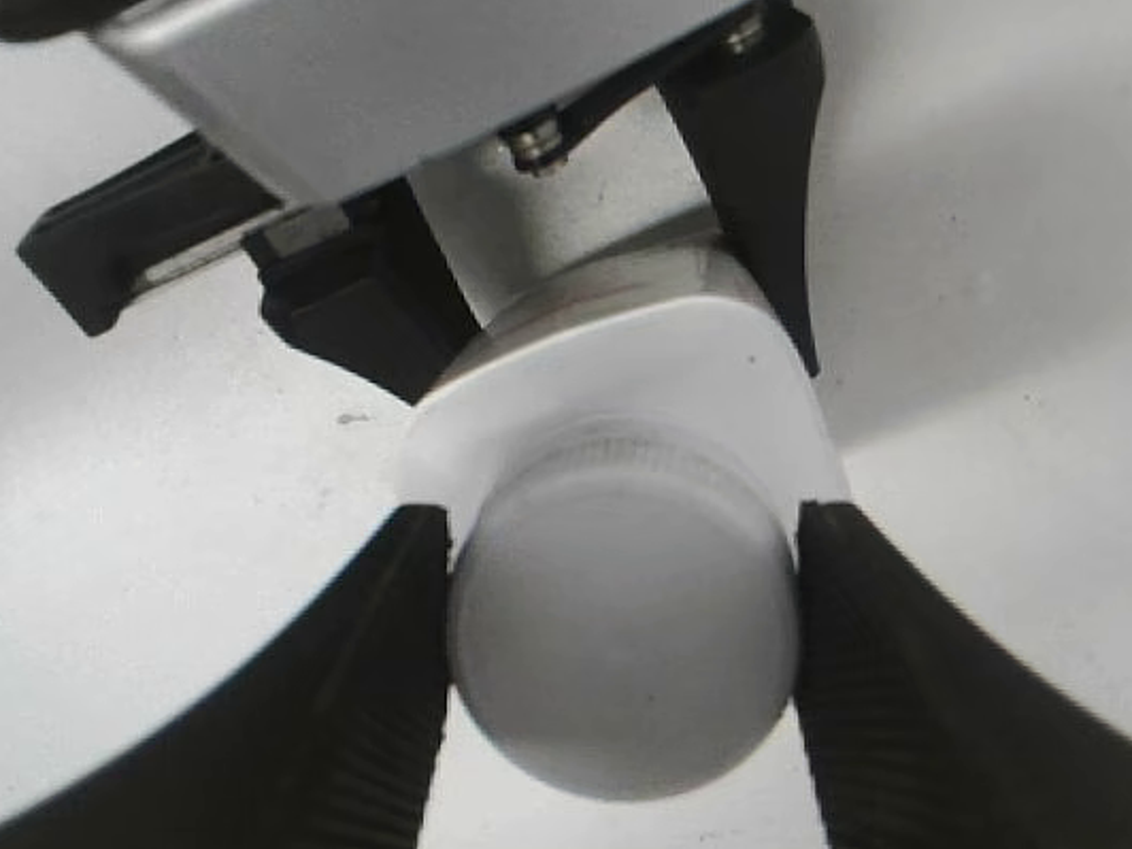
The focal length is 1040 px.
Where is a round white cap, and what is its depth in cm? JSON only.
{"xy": [622, 628], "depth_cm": 10.4}
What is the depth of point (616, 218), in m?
0.228
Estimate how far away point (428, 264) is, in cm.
19.6
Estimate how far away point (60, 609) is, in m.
0.261
